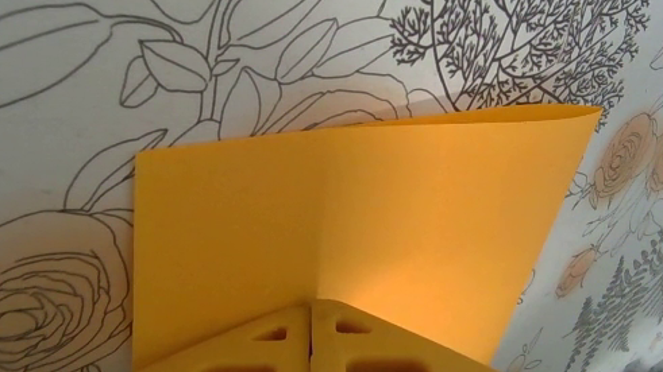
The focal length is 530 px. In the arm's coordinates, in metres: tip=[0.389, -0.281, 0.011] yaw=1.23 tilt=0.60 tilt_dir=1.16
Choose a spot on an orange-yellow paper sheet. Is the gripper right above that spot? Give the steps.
Orange-yellow paper sheet: pixel (415, 220)
Going straight down, the gripper lands at: (305, 324)
Gap right in the picture ≈ 0.022 m
Gap up in the picture ≈ 0.014 m
Picture right, in the arm's axes = (cos(yaw), sin(yaw)) = (cos(1.23), sin(1.23)) = (0.334, 0.942)
Picture up, in the arm's axes = (-sin(yaw), cos(yaw)) = (-0.942, 0.334)
Move = gap right * picture right + gap up * picture up = 0.022 * (0.334, 0.942) + 0.014 * (-0.942, 0.334) = (-0.006, 0.025) m
Goal = tip + move = (0.389, -0.281) + (-0.006, 0.025) = (0.383, -0.256) m
Length of the move = sqrt((-0.006)^2 + 0.025^2) = 0.026 m
Lined up (within 0.02 m)? 0.026 >= 0.02, so no
